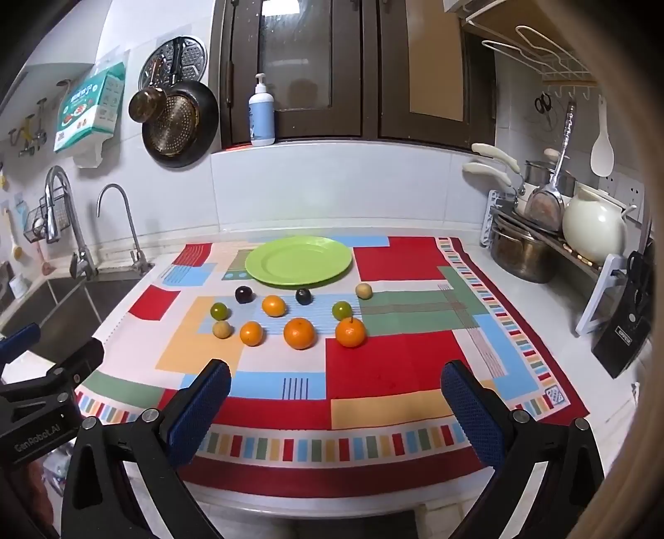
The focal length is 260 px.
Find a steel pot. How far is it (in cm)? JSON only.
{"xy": [522, 255], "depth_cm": 46.2}
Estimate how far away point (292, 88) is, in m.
0.49
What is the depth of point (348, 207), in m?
0.59
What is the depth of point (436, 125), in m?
0.54
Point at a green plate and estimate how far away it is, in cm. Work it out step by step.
Position in the image: (296, 261)
Opposite edges: (245, 266), (351, 255)
Size in pixels = sqrt((351 - 245)^2 + (266 - 255)^2) = 107 px
Real size ≈ 21.6 cm
Depth = focal length * real size / size in pixels = 260 * 21.6 / 107 = 52.5 cm
